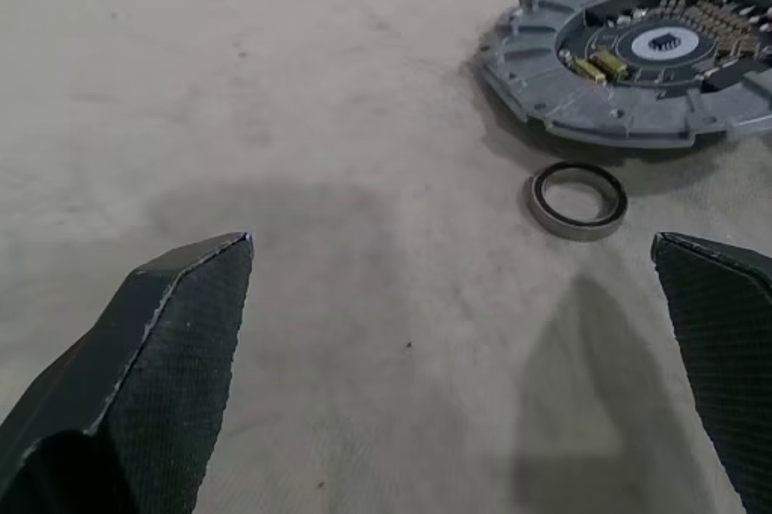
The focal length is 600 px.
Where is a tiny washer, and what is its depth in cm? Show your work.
Pixel: (563, 226)
Edges: (528, 201), (628, 201)
Span in the image = 628 - 528 = 100 px
True span ≈ 2.1 cm
Depth = focal length · true span / span in the image = 600 · 2.1 / 100 = 12.6 cm
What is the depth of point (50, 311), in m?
0.116
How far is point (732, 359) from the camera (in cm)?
8.0
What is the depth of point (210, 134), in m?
0.151
